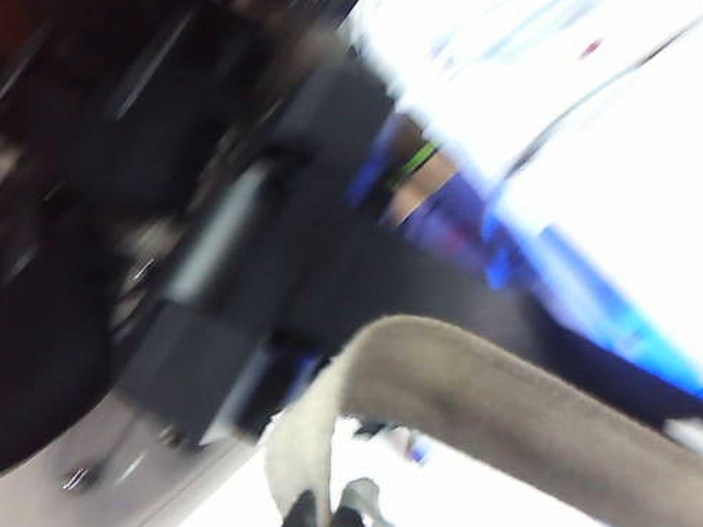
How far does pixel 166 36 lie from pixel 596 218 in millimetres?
1024

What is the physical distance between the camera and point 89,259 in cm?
147.6

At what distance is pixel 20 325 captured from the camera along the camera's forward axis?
1.466m

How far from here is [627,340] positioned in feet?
1.585

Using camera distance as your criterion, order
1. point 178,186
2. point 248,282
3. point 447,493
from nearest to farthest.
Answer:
point 248,282, point 447,493, point 178,186

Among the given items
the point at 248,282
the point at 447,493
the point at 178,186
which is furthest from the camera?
the point at 178,186

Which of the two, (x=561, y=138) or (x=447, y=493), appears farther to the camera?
(x=561, y=138)

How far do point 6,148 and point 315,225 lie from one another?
304.5 centimetres

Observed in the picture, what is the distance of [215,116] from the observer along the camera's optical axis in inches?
57.28

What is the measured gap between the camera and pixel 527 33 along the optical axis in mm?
602

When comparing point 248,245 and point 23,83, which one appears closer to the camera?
point 248,245

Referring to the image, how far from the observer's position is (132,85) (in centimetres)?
127.2

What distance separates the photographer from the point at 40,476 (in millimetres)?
1923

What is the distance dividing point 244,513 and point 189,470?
1.123 m

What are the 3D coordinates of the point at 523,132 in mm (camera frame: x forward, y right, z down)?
(591, 159, -121)

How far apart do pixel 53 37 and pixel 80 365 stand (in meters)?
0.865

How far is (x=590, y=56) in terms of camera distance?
1.881 feet

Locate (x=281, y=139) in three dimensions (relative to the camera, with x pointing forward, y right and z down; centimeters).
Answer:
(14.7, -1.6, -2.8)

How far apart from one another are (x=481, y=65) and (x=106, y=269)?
1.128 meters

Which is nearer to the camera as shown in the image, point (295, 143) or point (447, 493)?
point (295, 143)

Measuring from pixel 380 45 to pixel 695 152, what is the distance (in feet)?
1.211

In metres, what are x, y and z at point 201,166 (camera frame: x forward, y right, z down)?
(1.493, -0.340, -0.220)

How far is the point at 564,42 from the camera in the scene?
59.2cm
